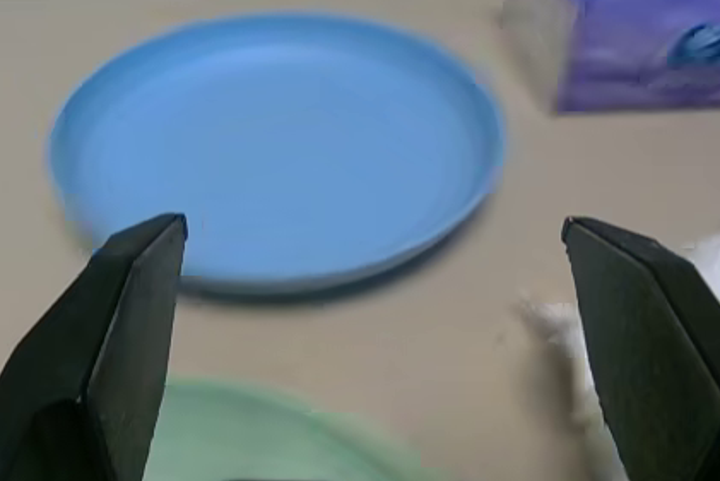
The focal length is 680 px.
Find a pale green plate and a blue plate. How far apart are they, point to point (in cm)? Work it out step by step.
Pale green plate: at (221, 432), depth ≈ 20.0 cm
Blue plate: at (320, 144), depth ≈ 30.5 cm
Difference in the image plane ≈ 9.4 cm
Depth difference = 30.5 - 20.0 = 10.5 cm
Total distance = √(difference in the image plane² + depth difference²) = √(9.4² + 10.5²) = 14.1 cm
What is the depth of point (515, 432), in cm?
19.9
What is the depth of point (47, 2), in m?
0.443
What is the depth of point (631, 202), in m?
0.278
